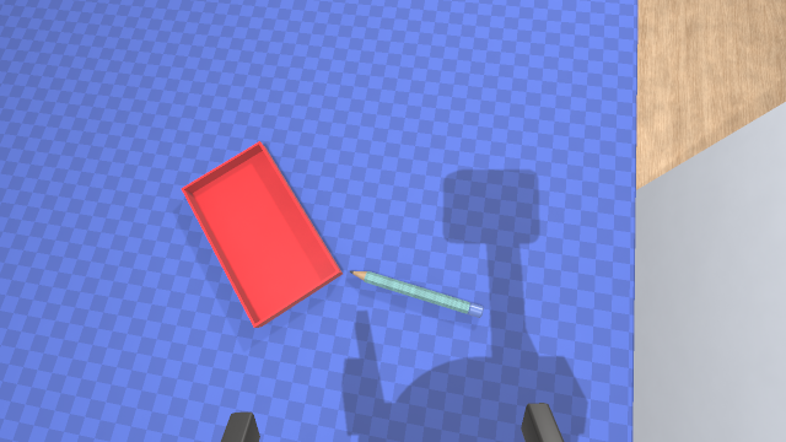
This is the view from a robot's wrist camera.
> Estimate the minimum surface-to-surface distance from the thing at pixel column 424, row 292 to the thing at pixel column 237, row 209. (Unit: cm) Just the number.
0.6
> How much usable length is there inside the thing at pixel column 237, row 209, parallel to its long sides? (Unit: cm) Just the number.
12.3
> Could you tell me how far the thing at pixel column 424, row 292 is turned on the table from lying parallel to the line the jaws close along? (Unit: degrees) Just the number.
19
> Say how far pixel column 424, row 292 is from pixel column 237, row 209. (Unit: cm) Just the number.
16.2
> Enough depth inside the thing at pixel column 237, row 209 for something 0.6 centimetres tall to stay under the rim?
Yes
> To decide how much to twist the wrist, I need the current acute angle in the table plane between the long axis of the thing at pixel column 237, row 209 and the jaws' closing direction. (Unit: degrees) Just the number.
59
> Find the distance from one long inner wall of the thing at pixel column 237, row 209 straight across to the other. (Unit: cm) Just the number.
6.8
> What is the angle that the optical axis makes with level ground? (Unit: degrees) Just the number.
75
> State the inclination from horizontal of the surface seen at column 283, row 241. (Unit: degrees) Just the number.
0
